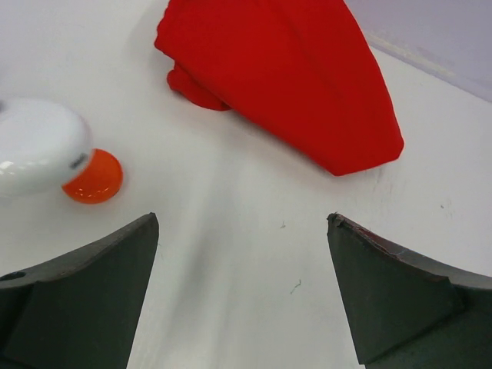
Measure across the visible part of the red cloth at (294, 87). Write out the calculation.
Actual span ≈ 22.7 cm
Edge pixels: (171, 87), (385, 87)
Span in the image = 385 - 171 = 214 px
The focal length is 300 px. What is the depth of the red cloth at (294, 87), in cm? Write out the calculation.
Distance from the camera = focal length * actual span / span in the image = 300 * 22.7 / 214 = 31.8 cm
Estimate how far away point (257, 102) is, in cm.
29.7
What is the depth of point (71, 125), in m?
0.120
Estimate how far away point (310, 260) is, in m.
0.296
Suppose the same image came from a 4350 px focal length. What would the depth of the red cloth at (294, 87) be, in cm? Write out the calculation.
Distance from the camera = focal length * actual span / span in the image = 4350 * 22.7 / 214 = 461.4 cm
